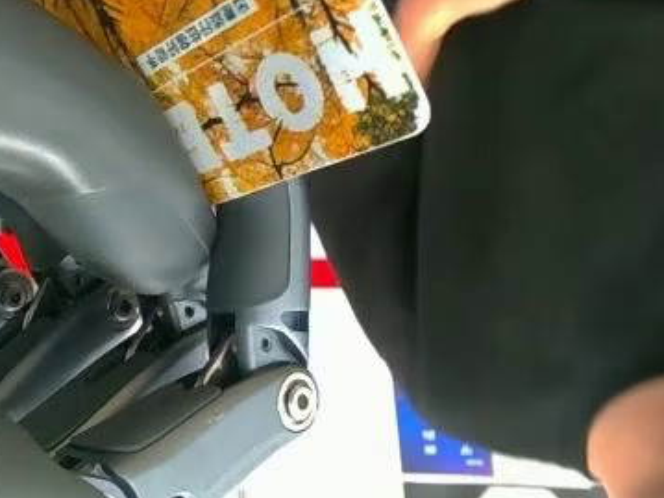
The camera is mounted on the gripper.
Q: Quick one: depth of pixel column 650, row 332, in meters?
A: 0.544 m.
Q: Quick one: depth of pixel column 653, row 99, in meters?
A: 0.530 m.
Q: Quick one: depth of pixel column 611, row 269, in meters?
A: 0.544 m.
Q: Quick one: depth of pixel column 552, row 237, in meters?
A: 0.550 m.
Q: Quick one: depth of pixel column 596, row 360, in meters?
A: 0.553 m.
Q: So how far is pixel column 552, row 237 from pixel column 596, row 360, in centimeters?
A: 8.3 cm.
